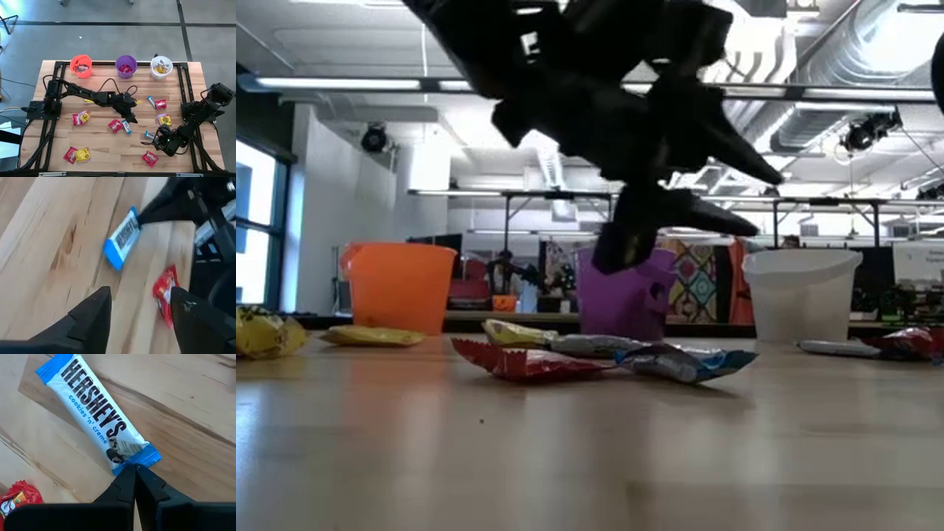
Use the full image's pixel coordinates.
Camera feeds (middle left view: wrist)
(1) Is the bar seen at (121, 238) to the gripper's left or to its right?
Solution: left
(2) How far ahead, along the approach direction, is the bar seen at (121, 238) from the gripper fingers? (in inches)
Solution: 5.8 inches
